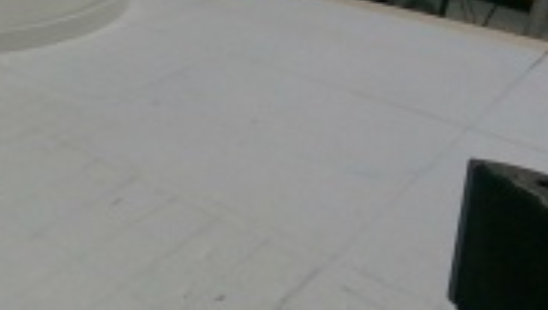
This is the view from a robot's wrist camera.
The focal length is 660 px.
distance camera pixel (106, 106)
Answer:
29.3 centimeters.
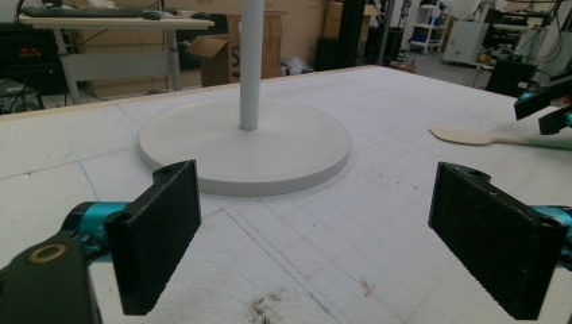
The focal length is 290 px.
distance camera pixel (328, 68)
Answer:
323.3 centimeters.
